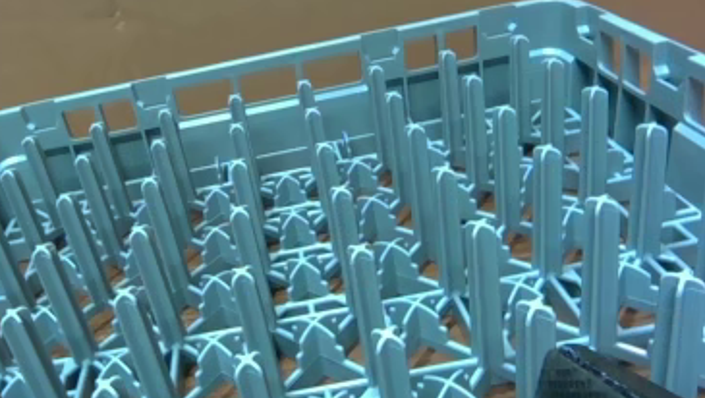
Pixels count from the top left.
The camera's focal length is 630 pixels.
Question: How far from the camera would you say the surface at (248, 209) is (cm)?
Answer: Estimated at 43.8 cm.

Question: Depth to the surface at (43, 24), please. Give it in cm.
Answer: 54.0 cm, roughly.

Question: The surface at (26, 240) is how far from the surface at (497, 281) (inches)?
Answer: 13.2 in or so.

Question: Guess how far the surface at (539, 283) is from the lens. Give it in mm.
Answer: It's about 362 mm away.

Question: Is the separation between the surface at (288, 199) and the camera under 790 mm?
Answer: Yes.

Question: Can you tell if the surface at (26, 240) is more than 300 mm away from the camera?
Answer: Yes.

